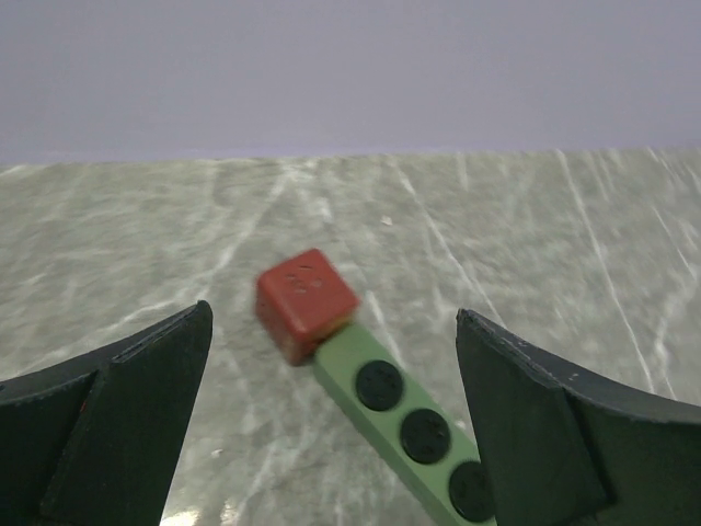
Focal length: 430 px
(1) If this photo were mirrored horizontally, would the green power strip appear to the right or left of the red cube at column 305, row 301?
Solution: left
(2) If the green power strip were pushed sideways until it fit snugly against the red cube at column 305, row 301, which way would it travel in the photo, left or right?
Solution: left
